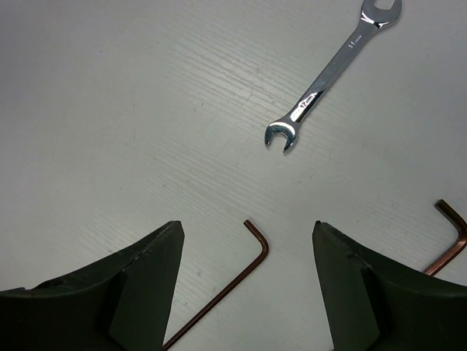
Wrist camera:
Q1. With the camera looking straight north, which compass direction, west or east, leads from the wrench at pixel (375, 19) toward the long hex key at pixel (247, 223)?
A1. west

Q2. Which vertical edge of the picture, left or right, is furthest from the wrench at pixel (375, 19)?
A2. left

